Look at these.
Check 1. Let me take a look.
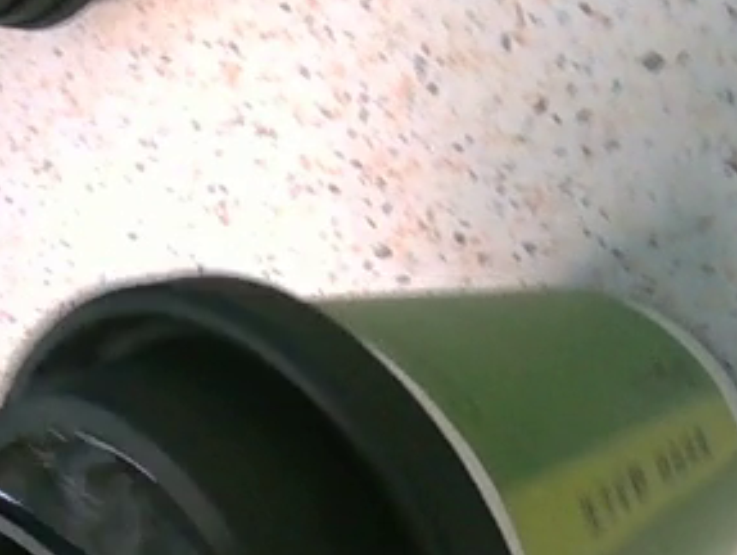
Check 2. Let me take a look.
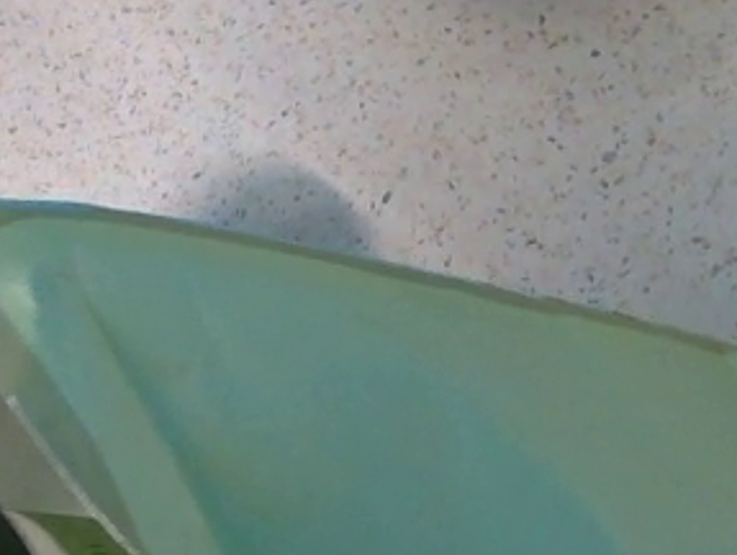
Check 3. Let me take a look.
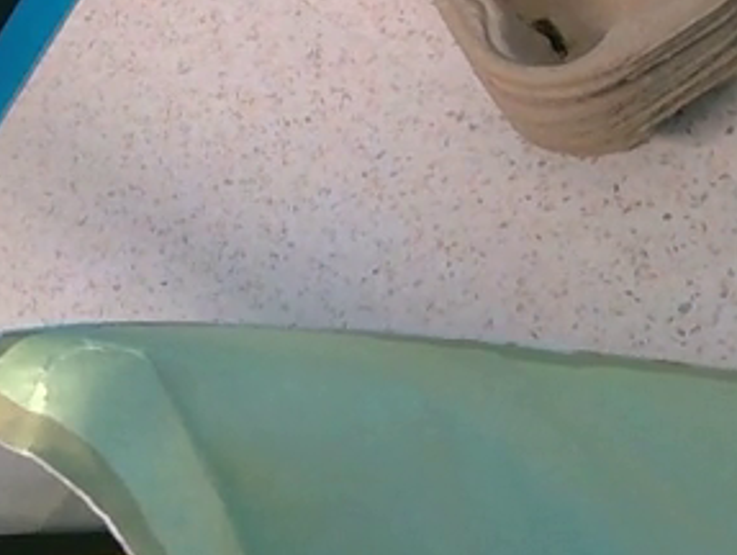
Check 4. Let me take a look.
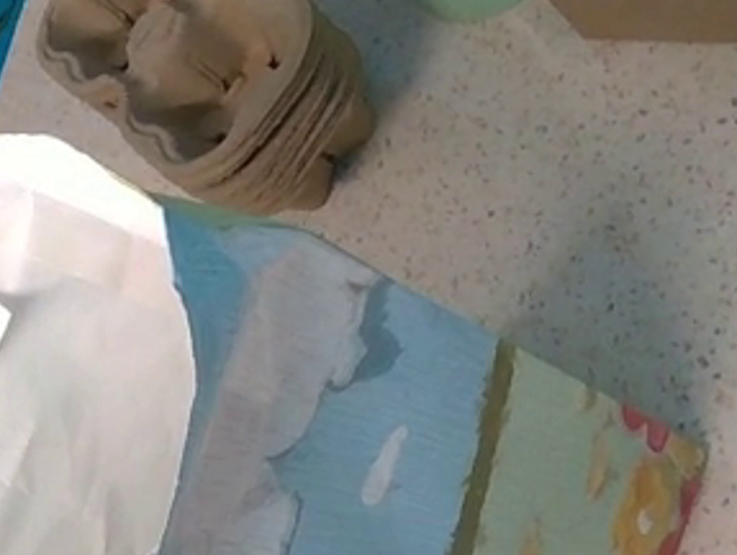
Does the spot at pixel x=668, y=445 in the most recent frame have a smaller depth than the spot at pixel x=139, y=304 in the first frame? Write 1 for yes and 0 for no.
0
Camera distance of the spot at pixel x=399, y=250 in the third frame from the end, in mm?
399 mm.
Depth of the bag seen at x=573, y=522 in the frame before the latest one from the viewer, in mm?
133 mm.
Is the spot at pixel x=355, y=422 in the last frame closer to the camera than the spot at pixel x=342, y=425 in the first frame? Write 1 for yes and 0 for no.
0
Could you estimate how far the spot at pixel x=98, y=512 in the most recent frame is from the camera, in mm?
327 mm.
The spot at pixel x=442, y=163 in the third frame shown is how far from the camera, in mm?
476 mm.
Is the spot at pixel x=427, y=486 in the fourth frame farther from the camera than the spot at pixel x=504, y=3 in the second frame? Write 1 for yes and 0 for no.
0
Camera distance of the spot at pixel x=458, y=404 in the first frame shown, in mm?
109 mm.
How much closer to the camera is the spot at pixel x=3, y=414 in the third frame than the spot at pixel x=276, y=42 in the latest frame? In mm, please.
399 mm.
